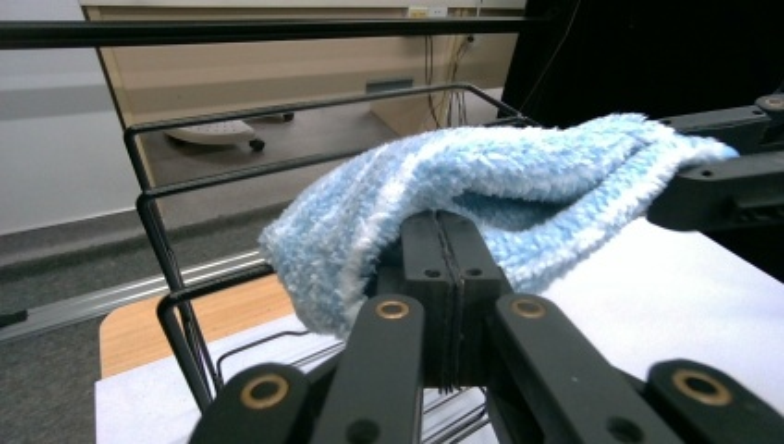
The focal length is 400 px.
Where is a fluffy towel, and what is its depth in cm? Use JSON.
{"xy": [551, 187], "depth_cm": 12.5}
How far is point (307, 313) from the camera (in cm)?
10.7
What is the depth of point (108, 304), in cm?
110.3
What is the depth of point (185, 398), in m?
0.336
